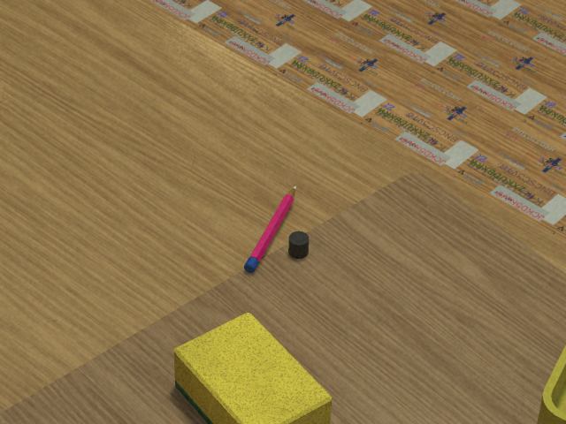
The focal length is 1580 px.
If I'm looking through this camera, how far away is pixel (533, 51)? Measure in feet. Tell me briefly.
Depth: 8.9 ft.

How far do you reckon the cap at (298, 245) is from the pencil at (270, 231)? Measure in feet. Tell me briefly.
It's about 0.1 ft.

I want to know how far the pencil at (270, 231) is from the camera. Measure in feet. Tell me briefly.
Depth: 4.0 ft.

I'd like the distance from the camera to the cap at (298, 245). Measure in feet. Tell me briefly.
Close to 3.9 ft.

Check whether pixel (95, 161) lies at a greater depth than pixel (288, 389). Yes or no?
yes

